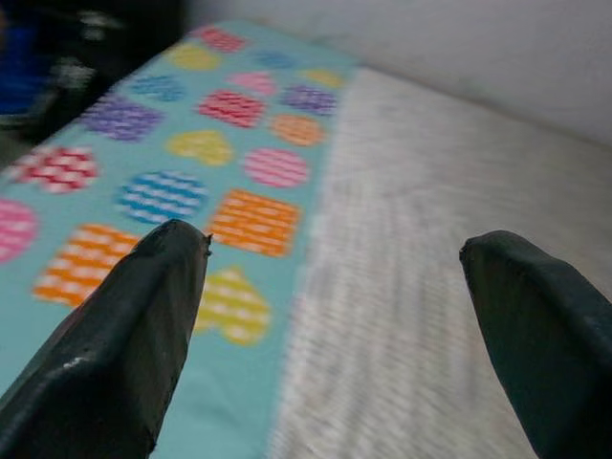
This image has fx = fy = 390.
How far back from the lens is the point at x=248, y=242?
Answer: In this image, the depth of the point at x=248, y=242 is roughly 61.3 centimetres.
From this vantage point, how far off is the point at x=382, y=166?
Answer: The camera is separated from the point at x=382, y=166 by 87.4 centimetres.
Looking at this photo, what's the depth of the point at x=341, y=279?
Answer: The estimated depth of the point at x=341, y=279 from the camera is 60.5 centimetres.
